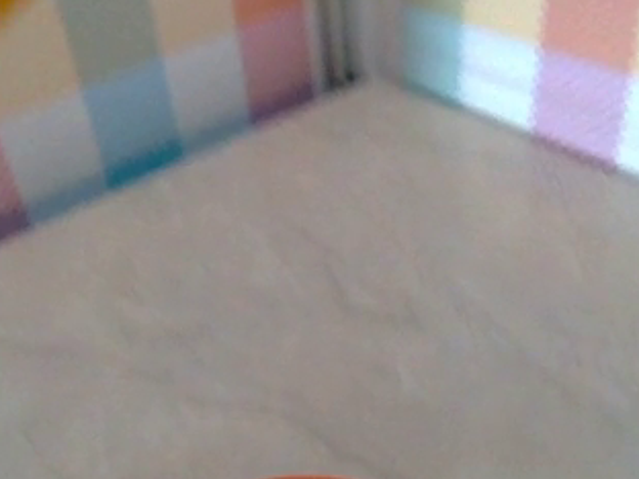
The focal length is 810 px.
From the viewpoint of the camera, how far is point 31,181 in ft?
2.471

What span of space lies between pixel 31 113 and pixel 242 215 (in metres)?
0.224

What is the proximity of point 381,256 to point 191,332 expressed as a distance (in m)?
0.155

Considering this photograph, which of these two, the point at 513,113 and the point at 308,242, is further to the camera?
the point at 513,113

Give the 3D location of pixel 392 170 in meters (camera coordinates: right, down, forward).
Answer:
(0.062, -0.058, 0.713)

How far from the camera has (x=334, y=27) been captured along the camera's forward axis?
2.902 feet

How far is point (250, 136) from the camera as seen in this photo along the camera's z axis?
0.791 m

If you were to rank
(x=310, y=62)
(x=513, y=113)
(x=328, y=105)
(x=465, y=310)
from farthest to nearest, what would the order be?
(x=310, y=62)
(x=328, y=105)
(x=513, y=113)
(x=465, y=310)

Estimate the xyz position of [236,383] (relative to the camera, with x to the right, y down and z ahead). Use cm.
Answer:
(-5.4, 9.3, 51.3)

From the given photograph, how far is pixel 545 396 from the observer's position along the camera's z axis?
483 millimetres

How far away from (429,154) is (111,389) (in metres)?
0.359

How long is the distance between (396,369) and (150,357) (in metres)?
0.167

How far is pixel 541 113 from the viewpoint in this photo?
28.55 inches

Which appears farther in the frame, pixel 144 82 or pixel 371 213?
pixel 144 82

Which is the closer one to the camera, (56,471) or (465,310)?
(56,471)

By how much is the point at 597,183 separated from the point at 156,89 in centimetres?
41.6

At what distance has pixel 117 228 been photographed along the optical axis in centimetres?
68.0

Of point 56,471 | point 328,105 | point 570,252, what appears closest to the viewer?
point 56,471

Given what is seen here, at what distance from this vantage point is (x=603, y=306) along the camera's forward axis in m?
0.543

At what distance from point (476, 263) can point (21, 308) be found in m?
0.342

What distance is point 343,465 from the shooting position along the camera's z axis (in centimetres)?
45.1

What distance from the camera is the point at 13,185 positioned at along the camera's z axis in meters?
0.743

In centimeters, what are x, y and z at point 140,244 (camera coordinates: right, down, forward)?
(-14.7, 0.4, 65.6)
